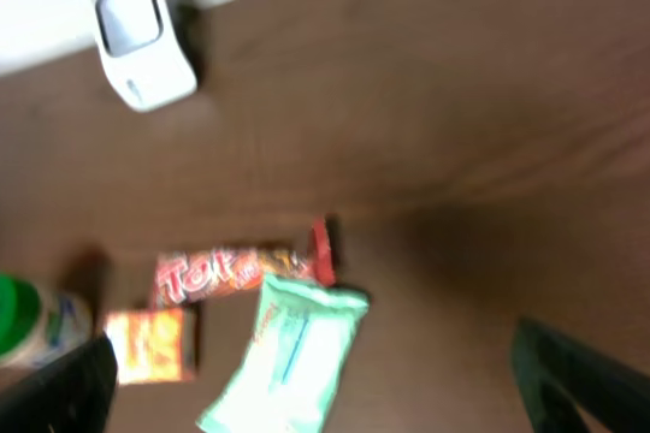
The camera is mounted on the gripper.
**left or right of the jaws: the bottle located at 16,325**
Left.

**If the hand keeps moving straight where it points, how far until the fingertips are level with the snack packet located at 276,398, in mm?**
123 millimetres.

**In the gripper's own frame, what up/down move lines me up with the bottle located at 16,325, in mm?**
120 millimetres down.

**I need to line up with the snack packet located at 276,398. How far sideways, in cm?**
2.0 centimetres to the left.

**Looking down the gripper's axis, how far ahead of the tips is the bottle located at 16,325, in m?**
0.150 metres.

